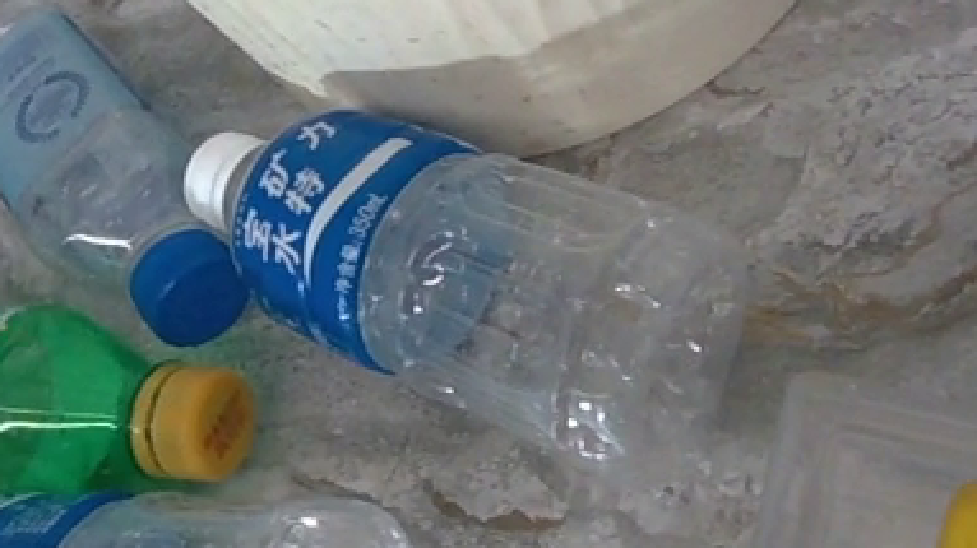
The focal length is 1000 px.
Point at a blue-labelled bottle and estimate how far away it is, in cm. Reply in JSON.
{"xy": [547, 302], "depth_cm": 20.7}
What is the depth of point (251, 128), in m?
0.363
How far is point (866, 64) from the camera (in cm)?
27.2
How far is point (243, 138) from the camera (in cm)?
29.8
